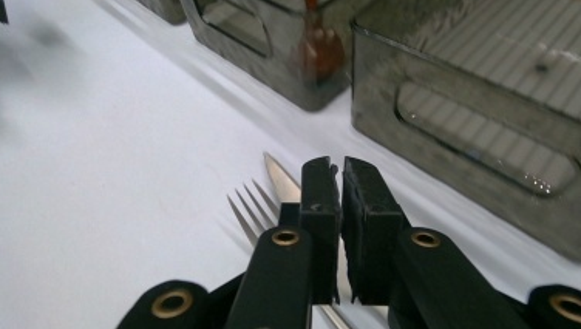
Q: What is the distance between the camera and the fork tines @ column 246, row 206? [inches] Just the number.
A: 7.9
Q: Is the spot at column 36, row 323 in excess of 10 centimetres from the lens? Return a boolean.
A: true
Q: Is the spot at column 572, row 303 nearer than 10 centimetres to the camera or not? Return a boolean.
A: true
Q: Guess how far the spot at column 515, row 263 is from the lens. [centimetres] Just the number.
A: 16.5
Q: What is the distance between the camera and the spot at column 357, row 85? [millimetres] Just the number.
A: 192
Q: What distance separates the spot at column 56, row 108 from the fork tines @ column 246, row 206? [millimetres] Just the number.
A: 193
